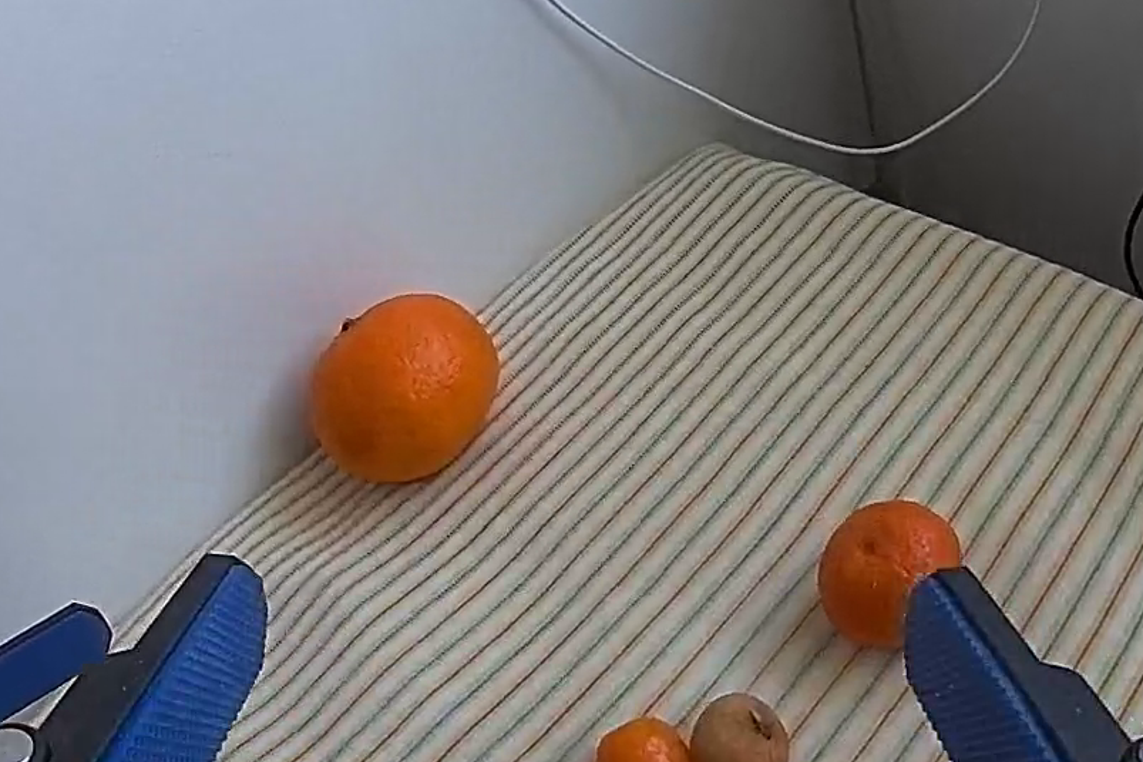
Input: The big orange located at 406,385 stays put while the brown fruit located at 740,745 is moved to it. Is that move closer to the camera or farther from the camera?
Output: farther
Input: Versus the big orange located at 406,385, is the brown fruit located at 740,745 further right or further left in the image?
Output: right
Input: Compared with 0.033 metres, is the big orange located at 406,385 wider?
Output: yes
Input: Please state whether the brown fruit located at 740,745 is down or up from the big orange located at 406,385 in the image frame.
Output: down
